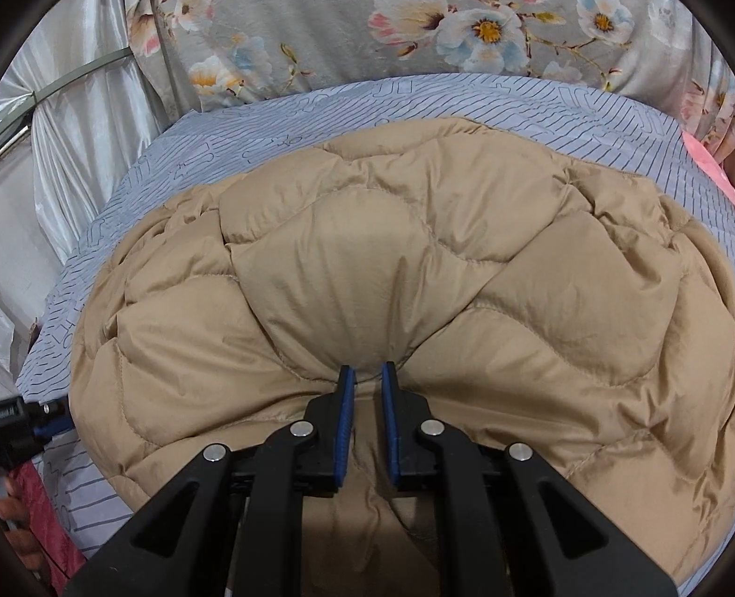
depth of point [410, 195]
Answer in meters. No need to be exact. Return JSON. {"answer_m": 0.13}
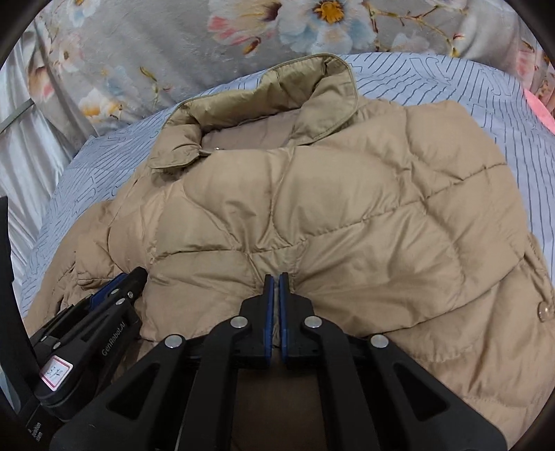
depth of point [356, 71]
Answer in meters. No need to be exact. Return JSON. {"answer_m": 0.32}
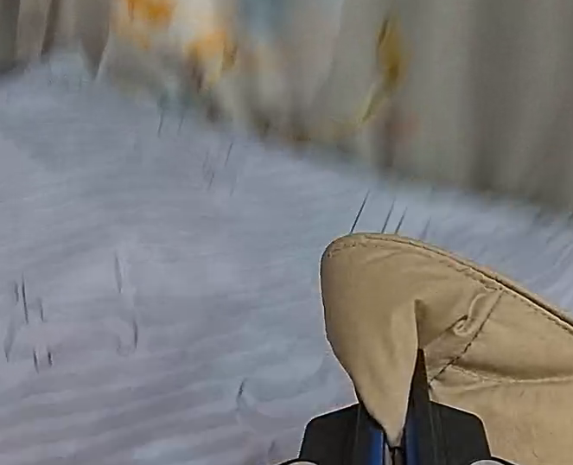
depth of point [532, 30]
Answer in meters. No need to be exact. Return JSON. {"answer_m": 0.40}
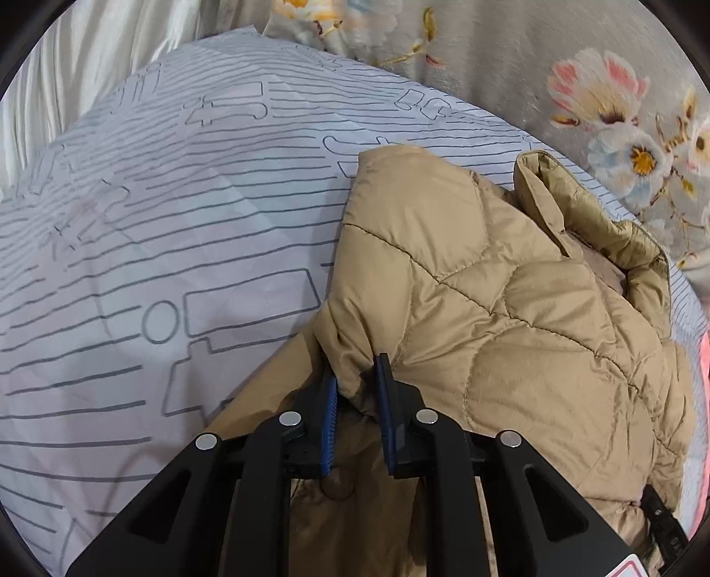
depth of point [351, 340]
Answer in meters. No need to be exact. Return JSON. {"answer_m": 0.11}
